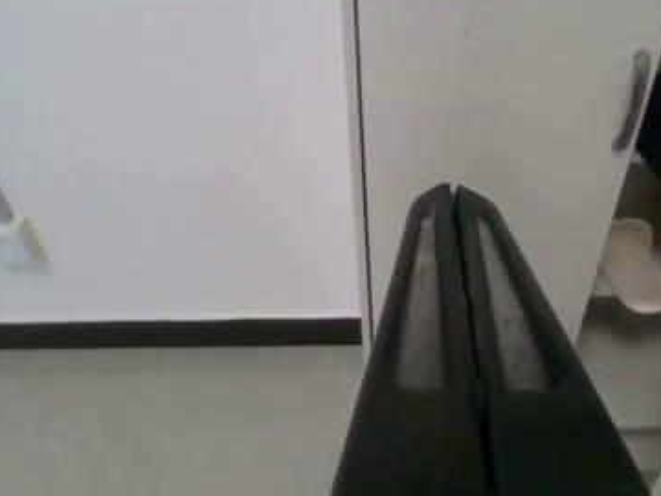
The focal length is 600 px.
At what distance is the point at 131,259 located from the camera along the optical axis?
106.1cm

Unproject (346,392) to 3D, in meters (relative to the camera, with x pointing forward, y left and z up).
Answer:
(1.095, -0.030, -0.256)

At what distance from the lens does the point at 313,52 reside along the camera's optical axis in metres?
0.78

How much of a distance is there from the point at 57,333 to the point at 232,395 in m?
0.35

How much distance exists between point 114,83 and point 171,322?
47.4 cm

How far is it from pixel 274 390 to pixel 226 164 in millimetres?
433

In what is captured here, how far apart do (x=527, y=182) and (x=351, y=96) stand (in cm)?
19.0

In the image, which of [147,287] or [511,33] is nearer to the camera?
[511,33]

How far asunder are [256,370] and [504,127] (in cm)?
76.8

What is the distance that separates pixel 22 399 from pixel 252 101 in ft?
2.36

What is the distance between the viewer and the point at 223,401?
111.2 cm

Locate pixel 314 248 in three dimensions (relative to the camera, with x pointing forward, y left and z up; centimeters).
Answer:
(101.7, 2.4, 0.0)

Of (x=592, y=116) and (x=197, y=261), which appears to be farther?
(x=197, y=261)

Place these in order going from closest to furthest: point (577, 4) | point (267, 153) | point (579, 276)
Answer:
point (577, 4), point (579, 276), point (267, 153)

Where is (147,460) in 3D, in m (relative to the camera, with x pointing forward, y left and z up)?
(1.053, 0.298, -0.349)

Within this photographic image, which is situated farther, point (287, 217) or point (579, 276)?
point (287, 217)

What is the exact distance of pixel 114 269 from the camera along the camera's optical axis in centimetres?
107.7

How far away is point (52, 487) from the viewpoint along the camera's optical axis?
40.88 inches

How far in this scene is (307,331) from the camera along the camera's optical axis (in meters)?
1.15

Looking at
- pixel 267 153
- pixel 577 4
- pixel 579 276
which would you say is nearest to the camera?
pixel 577 4

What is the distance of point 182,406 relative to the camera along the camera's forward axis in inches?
43.80

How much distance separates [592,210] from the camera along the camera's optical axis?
57.5 cm

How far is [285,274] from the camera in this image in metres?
1.06
